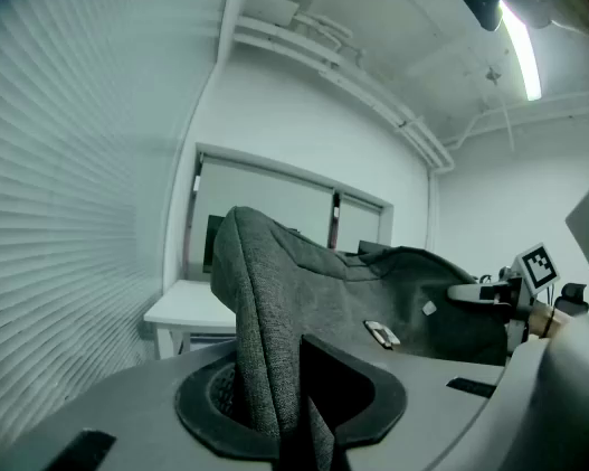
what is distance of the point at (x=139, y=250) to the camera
Approx. 0.525 m
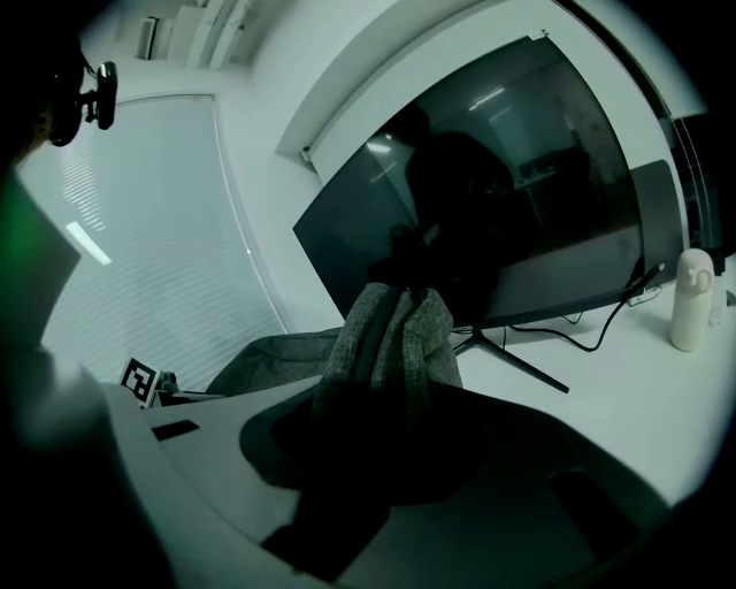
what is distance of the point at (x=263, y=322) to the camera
Approx. 0.549 m
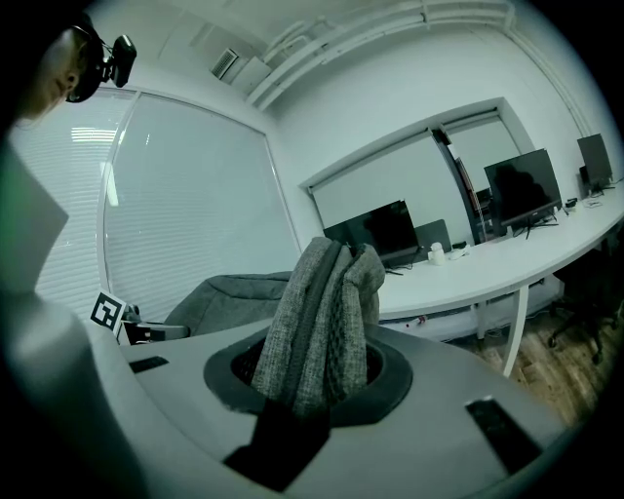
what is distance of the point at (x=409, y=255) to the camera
Approx. 0.855 m
